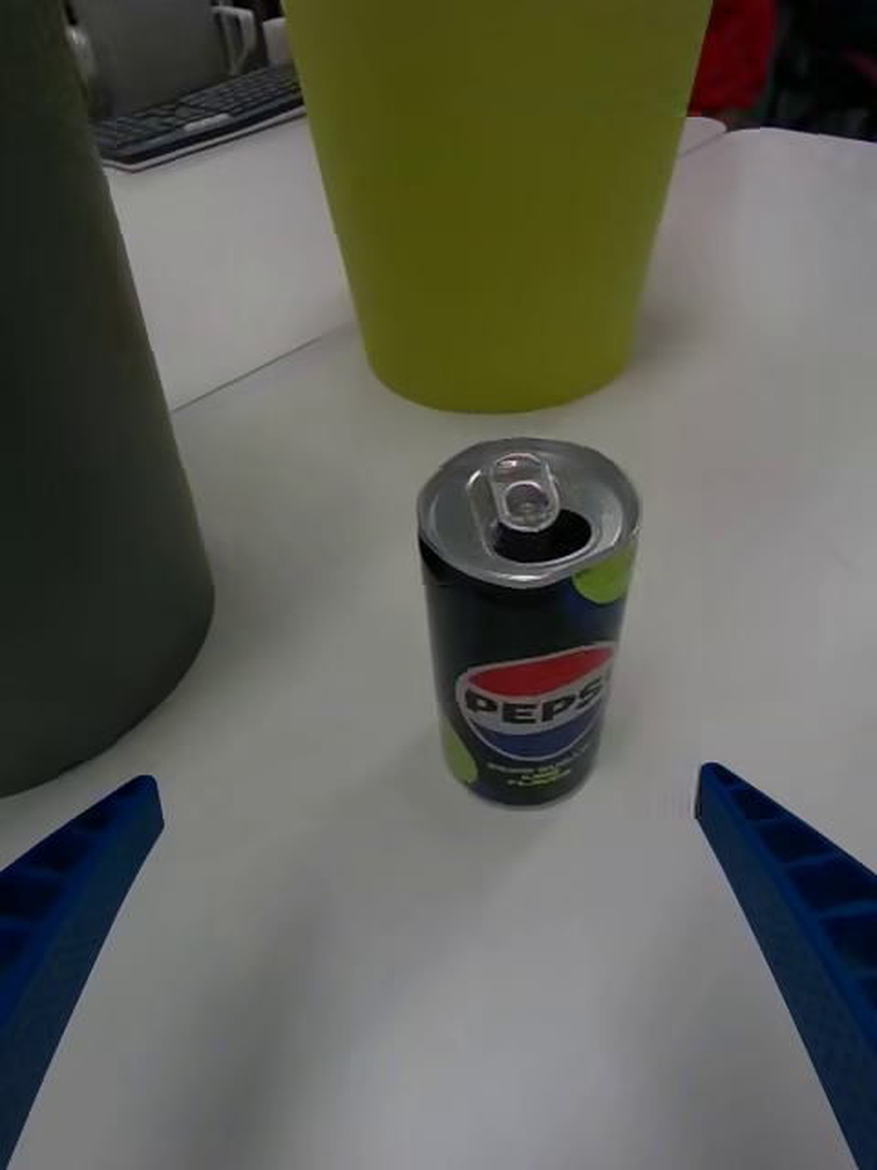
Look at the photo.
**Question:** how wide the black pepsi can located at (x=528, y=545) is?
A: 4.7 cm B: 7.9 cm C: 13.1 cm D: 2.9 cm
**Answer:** A: 4.7 cm

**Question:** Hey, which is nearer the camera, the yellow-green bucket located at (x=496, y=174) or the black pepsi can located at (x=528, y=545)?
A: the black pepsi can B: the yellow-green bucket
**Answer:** A: the black pepsi can

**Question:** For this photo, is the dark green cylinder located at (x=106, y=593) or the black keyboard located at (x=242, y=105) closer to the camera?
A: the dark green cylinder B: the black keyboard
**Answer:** A: the dark green cylinder

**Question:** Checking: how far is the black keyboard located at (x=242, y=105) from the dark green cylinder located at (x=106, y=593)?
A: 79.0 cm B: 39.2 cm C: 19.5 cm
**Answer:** A: 79.0 cm

